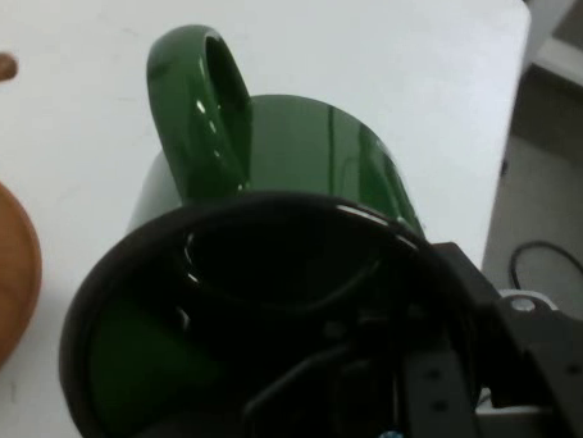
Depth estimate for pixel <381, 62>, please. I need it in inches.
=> Roughly 21.7in
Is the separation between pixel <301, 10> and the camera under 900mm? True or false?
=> True
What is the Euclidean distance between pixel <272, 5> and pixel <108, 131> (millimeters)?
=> Roughly 170mm
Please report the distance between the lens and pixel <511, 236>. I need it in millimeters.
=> Roughly 1309mm
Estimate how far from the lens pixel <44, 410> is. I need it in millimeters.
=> Roughly 357mm
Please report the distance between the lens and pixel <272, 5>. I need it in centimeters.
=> Roughly 55.3cm
